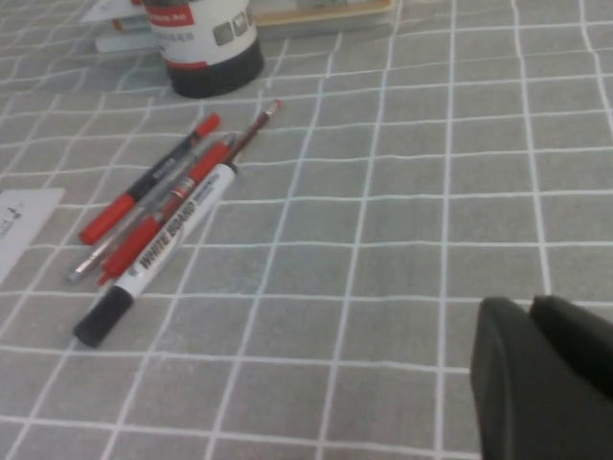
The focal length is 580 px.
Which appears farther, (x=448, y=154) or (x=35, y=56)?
(x=35, y=56)

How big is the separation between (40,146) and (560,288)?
0.39 m

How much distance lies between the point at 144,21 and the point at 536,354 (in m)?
0.53

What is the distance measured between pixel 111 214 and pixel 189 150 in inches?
2.86

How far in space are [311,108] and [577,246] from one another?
21.5cm

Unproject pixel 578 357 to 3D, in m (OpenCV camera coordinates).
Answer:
(0.042, 0.018, 0.088)

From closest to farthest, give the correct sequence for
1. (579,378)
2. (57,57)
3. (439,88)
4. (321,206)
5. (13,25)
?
(579,378) → (321,206) → (439,88) → (57,57) → (13,25)

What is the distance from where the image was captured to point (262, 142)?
41.0 centimetres

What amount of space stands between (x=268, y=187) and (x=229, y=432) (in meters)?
0.17

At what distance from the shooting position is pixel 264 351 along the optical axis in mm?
280

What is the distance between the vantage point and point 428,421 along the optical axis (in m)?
0.24

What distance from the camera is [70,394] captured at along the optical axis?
0.941 ft

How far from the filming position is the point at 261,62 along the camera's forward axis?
0.49m

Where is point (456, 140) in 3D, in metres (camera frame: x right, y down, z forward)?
(0.099, -0.061, 0.366)

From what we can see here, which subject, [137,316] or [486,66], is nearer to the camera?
[137,316]

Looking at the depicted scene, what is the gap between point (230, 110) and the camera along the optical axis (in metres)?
0.45

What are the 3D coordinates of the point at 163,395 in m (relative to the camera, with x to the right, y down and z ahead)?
(-0.064, 0.075, 0.275)

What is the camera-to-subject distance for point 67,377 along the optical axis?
296 mm

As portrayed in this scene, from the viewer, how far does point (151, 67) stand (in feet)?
1.75

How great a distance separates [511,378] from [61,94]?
530 mm

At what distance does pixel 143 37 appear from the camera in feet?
1.80

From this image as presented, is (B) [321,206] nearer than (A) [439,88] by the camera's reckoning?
Yes

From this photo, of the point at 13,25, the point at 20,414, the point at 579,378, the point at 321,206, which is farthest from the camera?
the point at 13,25
